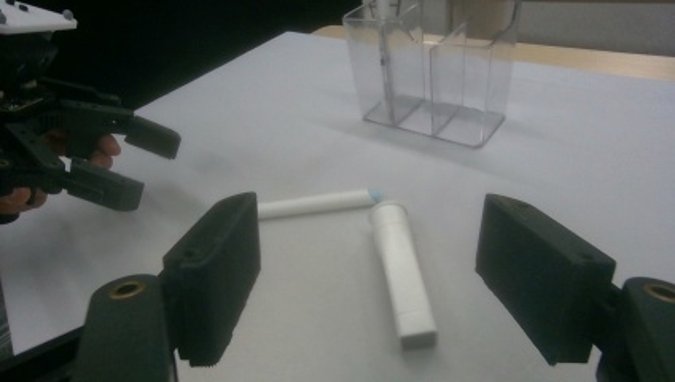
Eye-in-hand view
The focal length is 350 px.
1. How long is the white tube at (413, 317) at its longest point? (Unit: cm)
approx. 8.9 centimetres
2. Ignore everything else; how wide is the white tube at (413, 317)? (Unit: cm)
approx. 1.8 centimetres
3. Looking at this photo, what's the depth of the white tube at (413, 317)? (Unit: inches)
approx. 6.8 inches
